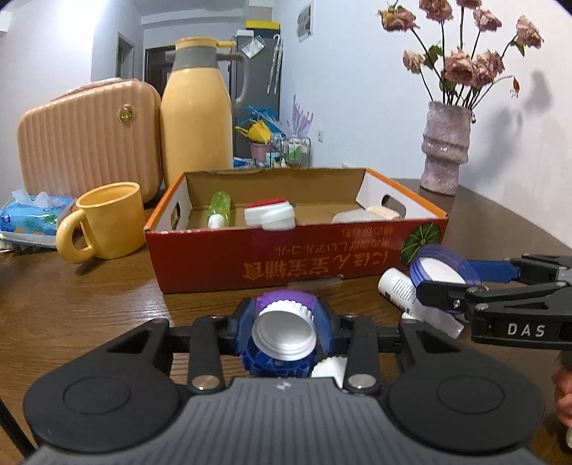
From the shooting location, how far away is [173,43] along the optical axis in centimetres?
327.7

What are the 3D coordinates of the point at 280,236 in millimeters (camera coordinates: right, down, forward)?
(-4, -2, 235)

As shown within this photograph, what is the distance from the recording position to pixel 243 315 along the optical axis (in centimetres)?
11.3

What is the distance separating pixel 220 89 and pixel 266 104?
2.627 meters

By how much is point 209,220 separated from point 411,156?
3.213 ft

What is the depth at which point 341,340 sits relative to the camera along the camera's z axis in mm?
98

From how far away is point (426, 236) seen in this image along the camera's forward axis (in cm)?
27.5

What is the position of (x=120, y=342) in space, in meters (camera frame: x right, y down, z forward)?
(-0.056, 0.035, 0.073)

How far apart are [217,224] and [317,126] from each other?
1.792 meters

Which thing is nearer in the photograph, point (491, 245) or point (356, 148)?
point (491, 245)

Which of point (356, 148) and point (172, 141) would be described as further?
point (356, 148)

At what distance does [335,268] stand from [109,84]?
52.4 centimetres

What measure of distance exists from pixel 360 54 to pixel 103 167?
1413 millimetres

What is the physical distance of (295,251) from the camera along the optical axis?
24.8cm

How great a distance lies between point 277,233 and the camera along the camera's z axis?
234 millimetres

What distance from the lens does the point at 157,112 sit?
1.307 feet

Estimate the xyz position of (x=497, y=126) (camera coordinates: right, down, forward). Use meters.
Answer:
(0.636, -0.336, 0.555)

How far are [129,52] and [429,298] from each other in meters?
4.401

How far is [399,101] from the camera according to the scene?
1005mm

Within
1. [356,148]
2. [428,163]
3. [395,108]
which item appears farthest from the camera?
[356,148]

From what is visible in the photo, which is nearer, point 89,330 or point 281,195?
point 89,330

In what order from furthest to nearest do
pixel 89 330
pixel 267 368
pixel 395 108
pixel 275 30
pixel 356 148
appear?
1. pixel 275 30
2. pixel 356 148
3. pixel 395 108
4. pixel 89 330
5. pixel 267 368

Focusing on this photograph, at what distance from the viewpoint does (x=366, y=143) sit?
1.322m
